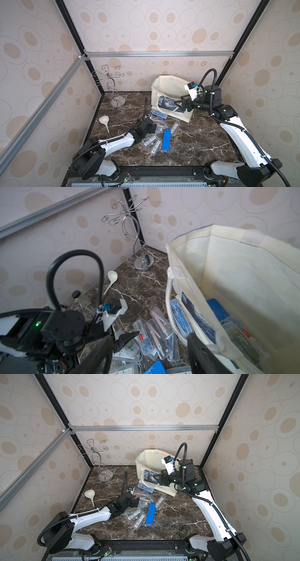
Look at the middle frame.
The lateral shift required before the jaws line up with the solid blue case at (215, 308) is 25.5cm to the right.
Along the tool axis, the solid blue case at (215, 308) sits beyond the tool tip by 25.8cm.
